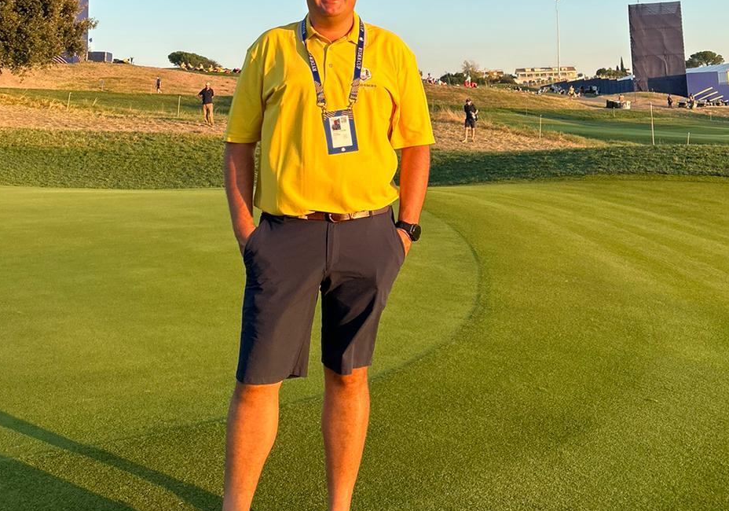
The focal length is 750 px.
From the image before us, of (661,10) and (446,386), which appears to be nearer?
(446,386)

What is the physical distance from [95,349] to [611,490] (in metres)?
3.07

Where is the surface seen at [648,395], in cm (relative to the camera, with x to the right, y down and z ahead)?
(156, 77, 416)

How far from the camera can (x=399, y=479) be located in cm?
311

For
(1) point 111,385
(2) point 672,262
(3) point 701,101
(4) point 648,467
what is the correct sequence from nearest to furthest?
(4) point 648,467 < (1) point 111,385 < (2) point 672,262 < (3) point 701,101

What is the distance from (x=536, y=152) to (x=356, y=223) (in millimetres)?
19310

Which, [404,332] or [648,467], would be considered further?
[404,332]

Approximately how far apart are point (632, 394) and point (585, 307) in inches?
73.3

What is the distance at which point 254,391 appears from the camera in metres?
2.61

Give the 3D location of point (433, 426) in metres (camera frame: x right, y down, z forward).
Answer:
(0.33, 0.82, 3.61)

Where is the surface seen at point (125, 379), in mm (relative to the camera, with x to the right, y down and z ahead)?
(-1318, 681, 4076)

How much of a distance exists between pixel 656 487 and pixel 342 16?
2.24 m

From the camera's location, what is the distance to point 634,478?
3185mm

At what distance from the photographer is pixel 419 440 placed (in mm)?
3465

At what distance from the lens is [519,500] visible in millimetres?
2962

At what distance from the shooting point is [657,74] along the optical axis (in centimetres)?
5525

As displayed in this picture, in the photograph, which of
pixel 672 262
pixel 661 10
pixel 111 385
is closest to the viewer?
pixel 111 385

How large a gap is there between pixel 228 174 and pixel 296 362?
730 mm

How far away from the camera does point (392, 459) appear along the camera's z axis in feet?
10.8

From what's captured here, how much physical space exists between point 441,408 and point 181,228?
220 inches

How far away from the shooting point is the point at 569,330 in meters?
5.34

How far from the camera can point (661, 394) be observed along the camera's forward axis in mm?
4178

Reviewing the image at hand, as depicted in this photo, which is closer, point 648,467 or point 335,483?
point 335,483
